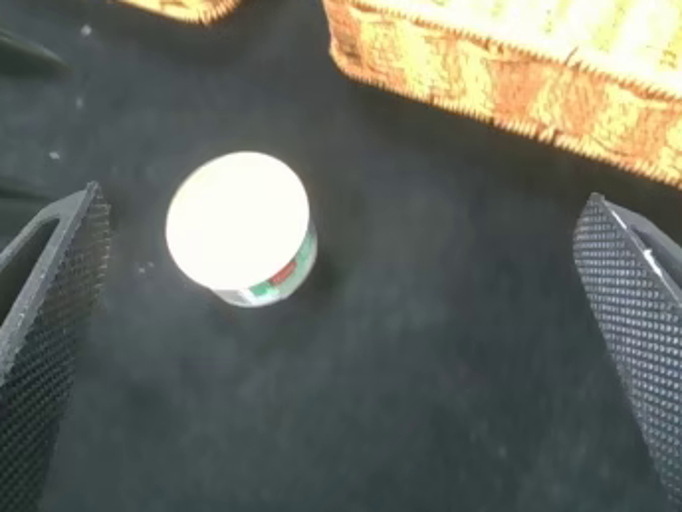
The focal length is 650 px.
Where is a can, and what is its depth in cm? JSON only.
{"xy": [236, 229], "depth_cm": 29.3}
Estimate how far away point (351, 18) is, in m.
0.311
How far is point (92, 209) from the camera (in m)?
0.118
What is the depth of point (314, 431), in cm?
28.6
